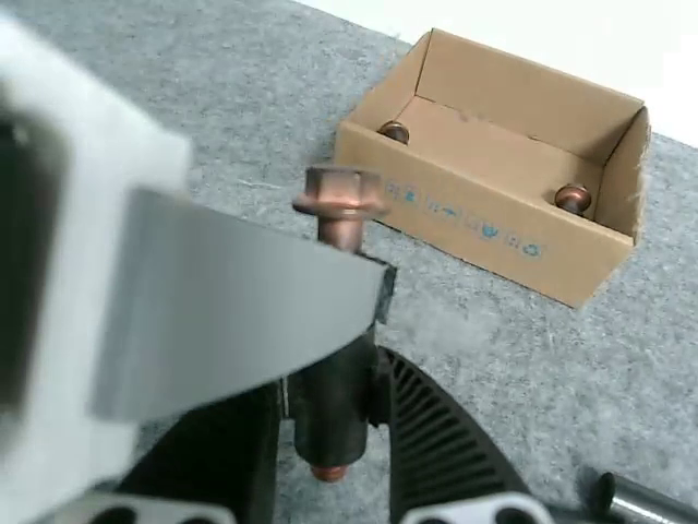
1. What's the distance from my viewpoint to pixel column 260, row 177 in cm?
The depth is 28.7 centimetres.
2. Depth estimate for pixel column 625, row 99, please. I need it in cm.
Maybe 32.2 centimetres.
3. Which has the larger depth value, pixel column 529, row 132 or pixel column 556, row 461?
It would be pixel column 529, row 132.
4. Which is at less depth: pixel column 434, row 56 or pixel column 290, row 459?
Pixel column 290, row 459.
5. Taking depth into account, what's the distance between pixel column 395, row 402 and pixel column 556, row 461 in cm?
It's about 12.9 centimetres.
